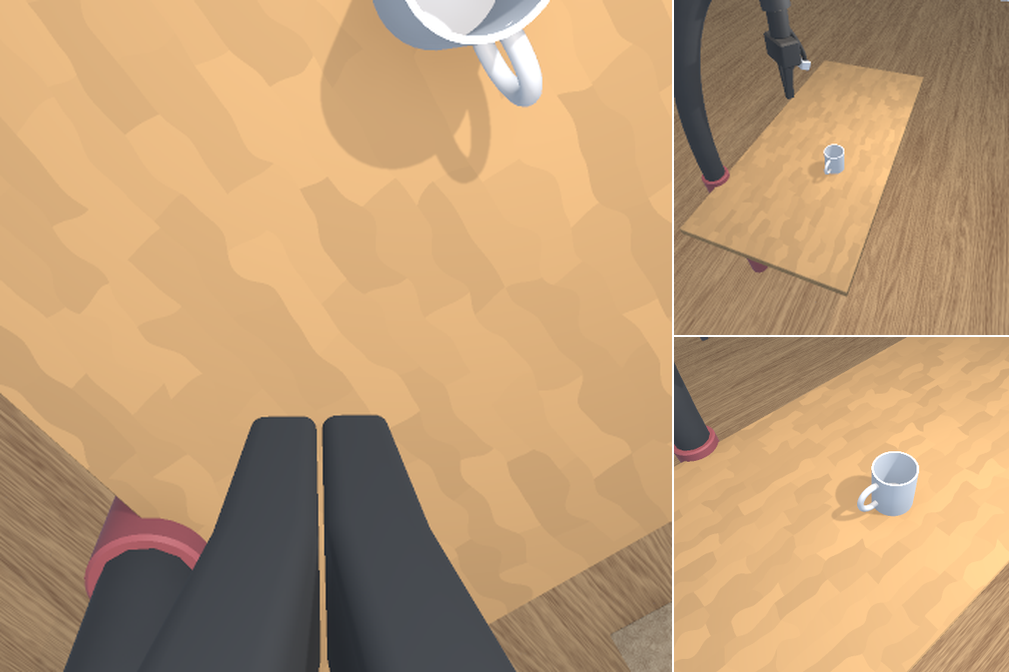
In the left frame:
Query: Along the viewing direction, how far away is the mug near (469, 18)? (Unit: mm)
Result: 323 millimetres or so.
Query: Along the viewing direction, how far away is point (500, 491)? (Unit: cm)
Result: About 44.7 centimetres from the camera.
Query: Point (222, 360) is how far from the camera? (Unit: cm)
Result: 39.1 centimetres from the camera.
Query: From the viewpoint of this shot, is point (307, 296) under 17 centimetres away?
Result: nope
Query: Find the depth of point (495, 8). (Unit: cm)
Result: 31.4 centimetres, roughly.
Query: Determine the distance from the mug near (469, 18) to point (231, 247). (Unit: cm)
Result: 17.5 centimetres or so.
